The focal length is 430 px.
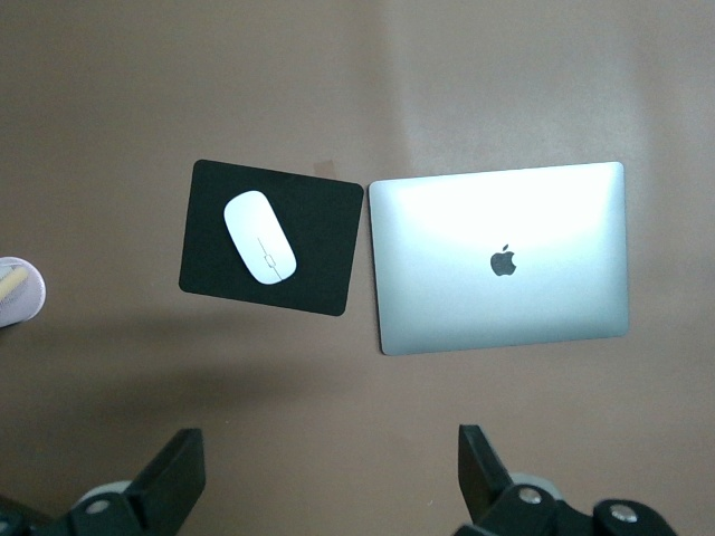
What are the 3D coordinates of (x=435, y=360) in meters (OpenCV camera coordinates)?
(0.092, 0.108, 0.536)

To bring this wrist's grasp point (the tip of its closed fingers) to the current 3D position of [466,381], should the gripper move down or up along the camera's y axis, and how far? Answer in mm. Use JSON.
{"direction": "down", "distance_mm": 73}

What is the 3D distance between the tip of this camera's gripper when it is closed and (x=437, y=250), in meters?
0.375

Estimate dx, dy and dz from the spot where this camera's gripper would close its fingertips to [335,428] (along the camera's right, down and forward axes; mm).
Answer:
(-22, 134, 381)

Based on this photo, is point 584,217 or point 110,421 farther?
point 110,421

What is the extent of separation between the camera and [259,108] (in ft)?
1.672

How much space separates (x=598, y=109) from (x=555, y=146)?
65 millimetres

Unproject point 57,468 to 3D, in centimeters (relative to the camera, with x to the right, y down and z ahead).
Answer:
(-39.1, 25.2, 55.3)

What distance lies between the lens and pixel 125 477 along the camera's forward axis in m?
0.553

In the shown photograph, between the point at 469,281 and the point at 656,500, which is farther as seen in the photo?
the point at 656,500

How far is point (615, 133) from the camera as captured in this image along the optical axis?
0.509 metres

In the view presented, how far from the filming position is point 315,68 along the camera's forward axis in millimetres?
505

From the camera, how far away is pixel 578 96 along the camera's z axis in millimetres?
505

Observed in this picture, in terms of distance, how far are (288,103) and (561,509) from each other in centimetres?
49.9

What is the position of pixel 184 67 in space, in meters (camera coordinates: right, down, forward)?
(-0.207, -0.242, 0.506)

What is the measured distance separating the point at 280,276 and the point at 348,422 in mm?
203

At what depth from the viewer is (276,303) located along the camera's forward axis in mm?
530

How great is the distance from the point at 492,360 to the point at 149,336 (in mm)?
427

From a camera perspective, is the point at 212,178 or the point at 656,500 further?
the point at 656,500

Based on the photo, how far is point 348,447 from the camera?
0.547 m

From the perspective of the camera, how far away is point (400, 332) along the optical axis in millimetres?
525

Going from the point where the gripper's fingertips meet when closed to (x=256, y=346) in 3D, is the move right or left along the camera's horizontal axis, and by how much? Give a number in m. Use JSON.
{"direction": "left", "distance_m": 0.119}

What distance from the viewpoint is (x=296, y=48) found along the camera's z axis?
50.3cm

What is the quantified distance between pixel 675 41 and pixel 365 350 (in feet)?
1.681

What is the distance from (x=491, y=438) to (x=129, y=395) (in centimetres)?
46.1
